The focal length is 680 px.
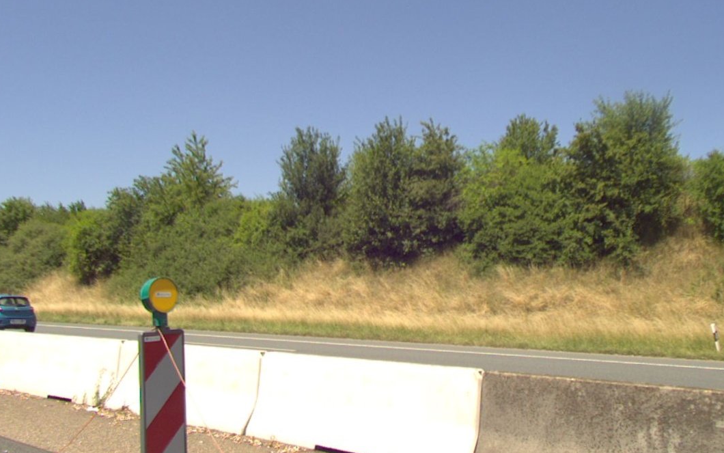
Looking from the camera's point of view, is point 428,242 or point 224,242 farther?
point 224,242

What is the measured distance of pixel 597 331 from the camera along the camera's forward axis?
21.8m

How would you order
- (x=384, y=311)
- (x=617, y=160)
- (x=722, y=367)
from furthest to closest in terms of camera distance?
(x=384, y=311), (x=617, y=160), (x=722, y=367)

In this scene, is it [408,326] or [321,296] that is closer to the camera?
[408,326]

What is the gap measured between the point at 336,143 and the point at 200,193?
11.1 m

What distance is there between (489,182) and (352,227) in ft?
29.2

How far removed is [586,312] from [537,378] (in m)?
14.1

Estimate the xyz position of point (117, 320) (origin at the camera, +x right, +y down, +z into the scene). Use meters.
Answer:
(-13.58, 5.08, 37.65)

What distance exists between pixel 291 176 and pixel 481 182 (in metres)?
13.2

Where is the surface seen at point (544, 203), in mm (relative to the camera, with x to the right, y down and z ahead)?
(8064, -967, 30216)

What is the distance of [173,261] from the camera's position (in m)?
42.8

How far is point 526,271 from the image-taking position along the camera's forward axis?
30.4 metres

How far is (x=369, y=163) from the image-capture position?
3599 centimetres

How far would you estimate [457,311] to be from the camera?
95.7 ft

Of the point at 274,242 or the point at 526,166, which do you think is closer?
the point at 526,166

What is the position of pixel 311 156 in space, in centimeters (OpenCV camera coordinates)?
(-306, -408, 4138)

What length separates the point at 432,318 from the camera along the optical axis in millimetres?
29413

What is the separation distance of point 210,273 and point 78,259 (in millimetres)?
15443

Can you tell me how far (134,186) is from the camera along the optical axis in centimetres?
5116

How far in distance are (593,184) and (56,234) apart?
45763 millimetres

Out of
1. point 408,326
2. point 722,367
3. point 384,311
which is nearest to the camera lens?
point 722,367

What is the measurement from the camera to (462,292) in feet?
100

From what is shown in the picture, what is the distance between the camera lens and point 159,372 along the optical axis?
7603 millimetres
